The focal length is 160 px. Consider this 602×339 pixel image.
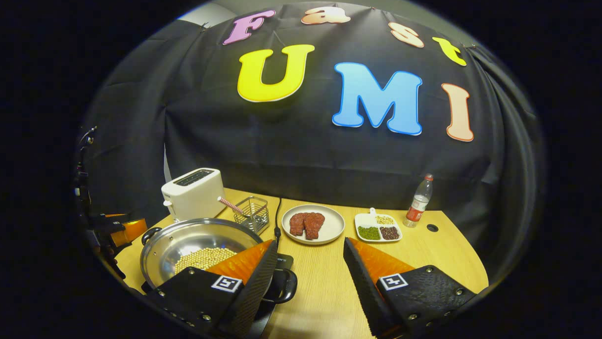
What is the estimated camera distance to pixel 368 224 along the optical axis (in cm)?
47.2

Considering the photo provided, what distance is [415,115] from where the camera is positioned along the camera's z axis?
45.0 cm

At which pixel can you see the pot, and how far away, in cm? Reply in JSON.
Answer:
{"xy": [188, 239], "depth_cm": 29.5}

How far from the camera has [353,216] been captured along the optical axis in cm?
54.9

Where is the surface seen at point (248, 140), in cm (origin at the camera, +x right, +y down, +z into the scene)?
(-20.8, -13.0, 59.6)

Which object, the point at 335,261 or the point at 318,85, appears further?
the point at 318,85

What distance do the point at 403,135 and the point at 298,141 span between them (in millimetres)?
404

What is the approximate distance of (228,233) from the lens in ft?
1.067

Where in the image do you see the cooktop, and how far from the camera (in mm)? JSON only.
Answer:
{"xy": [285, 262], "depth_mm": 290}

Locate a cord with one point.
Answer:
(277, 217)

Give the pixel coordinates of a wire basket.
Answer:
(252, 215)

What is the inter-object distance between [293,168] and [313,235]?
0.990 ft

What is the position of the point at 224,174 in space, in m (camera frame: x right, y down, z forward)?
(-0.352, 0.025, 0.669)

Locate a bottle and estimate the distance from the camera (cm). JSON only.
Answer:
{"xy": [418, 201], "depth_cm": 42.5}

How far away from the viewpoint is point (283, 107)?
1.784ft

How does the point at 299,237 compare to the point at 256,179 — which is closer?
the point at 299,237

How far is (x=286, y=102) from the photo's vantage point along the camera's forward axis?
53.6 cm

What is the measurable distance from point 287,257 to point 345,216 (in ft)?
1.021

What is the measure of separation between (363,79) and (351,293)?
28.98 inches

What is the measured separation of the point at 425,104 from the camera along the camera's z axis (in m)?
0.422

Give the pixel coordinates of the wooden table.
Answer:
(435, 252)

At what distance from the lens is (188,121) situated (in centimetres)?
56.4

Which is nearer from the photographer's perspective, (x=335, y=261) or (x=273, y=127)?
(x=335, y=261)
